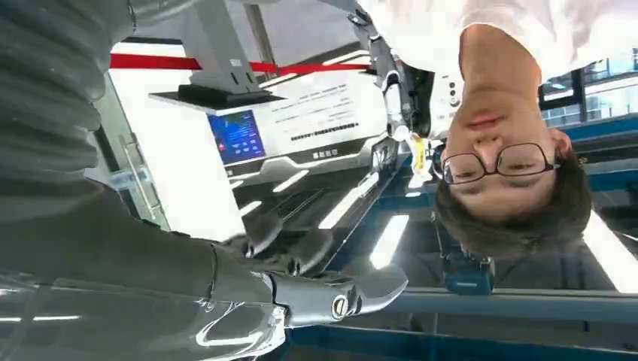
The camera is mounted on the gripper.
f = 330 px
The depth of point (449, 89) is 170.6 centimeters.
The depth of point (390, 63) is 172.0 centimeters.
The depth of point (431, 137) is 180.5 centimeters.
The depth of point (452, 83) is 169.9 centimeters.
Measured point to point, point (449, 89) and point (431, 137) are 26.7 centimeters apart.
